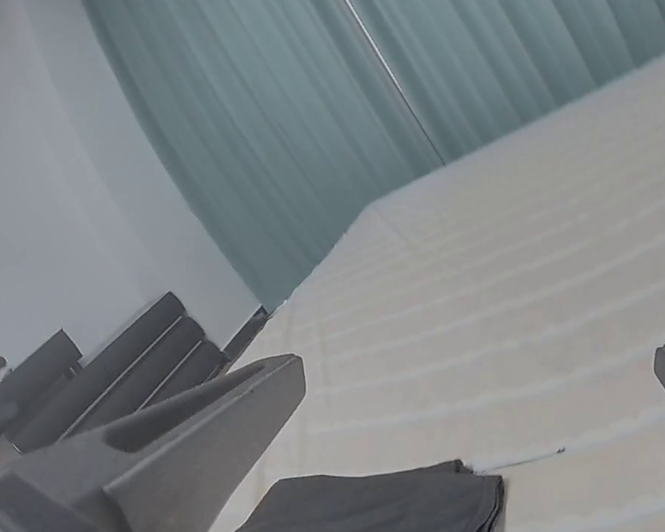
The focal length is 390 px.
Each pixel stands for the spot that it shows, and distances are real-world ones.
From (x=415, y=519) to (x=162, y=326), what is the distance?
2253 mm

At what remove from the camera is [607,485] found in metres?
0.246

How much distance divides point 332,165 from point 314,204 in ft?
0.897

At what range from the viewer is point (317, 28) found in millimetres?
1625

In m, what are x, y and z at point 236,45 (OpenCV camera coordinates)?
(-0.566, -1.093, 1.870)

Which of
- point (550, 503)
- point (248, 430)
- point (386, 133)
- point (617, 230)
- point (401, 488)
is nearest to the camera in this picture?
point (248, 430)

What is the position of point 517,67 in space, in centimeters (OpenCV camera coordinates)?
(73.9, -81.9, 133.9)

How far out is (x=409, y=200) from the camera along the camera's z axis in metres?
1.355

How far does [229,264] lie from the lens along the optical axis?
275.1 cm

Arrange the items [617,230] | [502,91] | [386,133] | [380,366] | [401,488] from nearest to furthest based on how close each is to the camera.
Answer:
[401,488] → [617,230] → [380,366] → [502,91] → [386,133]

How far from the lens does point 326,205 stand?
2.153m

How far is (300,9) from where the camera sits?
161.0cm

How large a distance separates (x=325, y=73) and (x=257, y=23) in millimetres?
458

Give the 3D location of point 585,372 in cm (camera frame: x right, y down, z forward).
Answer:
(24.3, 12.2, 33.9)

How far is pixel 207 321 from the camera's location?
2522mm

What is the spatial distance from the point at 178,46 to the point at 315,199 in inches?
47.14

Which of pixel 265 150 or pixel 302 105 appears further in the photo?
pixel 265 150

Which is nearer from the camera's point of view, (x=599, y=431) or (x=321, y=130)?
(x=599, y=431)

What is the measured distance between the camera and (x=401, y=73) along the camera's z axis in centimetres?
157.8

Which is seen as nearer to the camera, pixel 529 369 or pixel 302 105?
pixel 529 369

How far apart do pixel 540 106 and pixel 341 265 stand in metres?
1.085

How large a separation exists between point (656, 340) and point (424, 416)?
279mm

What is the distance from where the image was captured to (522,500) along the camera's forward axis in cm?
29.5
